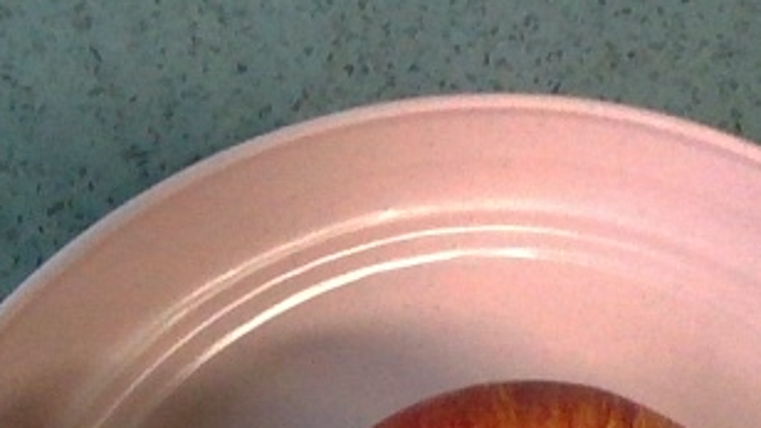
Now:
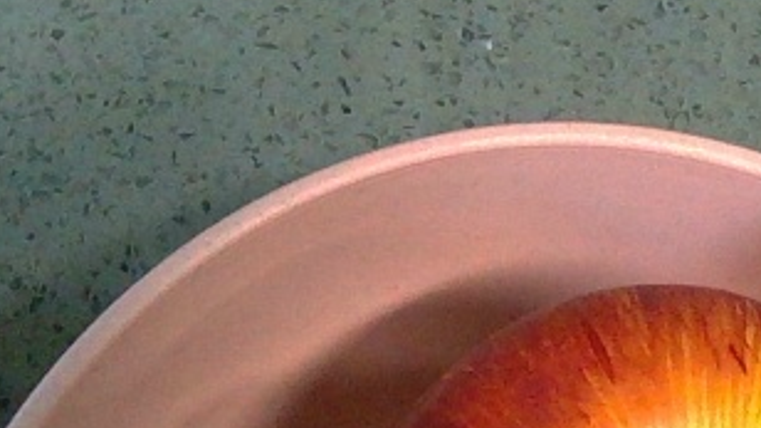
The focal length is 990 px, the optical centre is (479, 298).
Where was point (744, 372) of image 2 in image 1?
moved
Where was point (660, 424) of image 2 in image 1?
moved
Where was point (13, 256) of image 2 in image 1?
out of view
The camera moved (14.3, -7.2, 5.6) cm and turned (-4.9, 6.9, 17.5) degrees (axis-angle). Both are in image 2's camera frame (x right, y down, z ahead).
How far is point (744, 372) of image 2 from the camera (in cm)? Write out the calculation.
Same point in image 1: it moved, so can't triangulate
Depth by eye ≈ 9.5 cm
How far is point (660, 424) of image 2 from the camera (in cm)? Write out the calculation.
Same point in image 1: it moved, so can't triangulate
Depth by eye ≈ 9.3 cm
